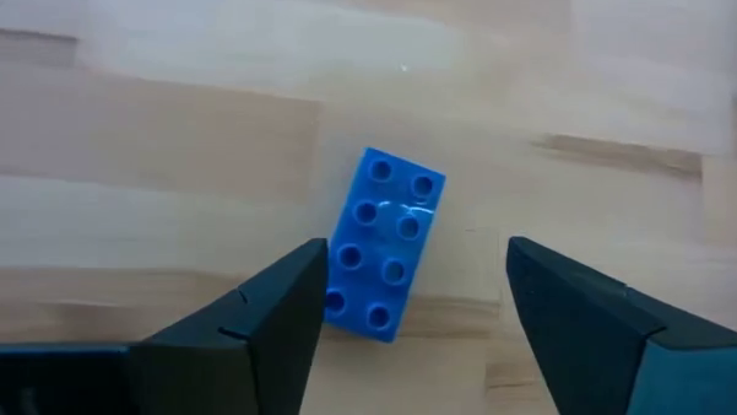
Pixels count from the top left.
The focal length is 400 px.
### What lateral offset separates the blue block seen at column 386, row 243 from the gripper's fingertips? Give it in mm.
left: 12

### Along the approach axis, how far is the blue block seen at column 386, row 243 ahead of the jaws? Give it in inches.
1.4

